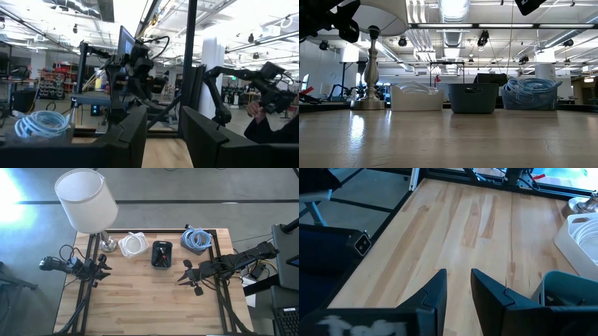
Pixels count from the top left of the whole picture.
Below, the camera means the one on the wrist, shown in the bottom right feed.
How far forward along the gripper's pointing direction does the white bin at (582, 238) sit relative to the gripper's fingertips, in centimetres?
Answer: Approx. 28.5cm.
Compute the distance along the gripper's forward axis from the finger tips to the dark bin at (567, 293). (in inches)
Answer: Still 6.6in.
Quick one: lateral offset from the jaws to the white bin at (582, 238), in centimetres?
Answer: It comes to 34.1cm to the right.
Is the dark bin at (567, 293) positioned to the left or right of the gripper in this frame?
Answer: I'd say right.
